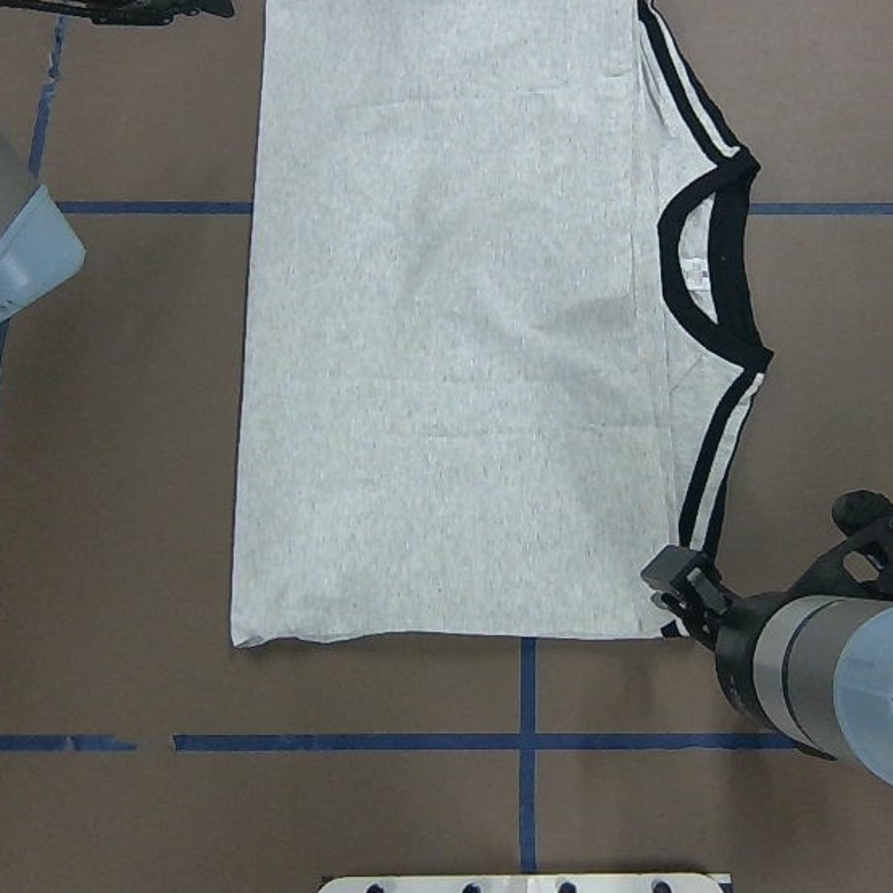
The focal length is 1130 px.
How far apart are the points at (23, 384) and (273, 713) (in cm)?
31.1
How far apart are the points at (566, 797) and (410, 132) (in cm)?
51.7
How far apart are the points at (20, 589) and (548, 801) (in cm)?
39.6
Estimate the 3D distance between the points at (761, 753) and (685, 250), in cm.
37.2
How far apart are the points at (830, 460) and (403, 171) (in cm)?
40.0
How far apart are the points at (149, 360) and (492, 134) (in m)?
0.320
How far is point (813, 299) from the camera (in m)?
0.873
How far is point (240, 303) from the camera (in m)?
0.863
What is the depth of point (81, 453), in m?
0.824
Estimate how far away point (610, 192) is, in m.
0.893
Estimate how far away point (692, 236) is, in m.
0.887
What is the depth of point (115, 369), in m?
0.851
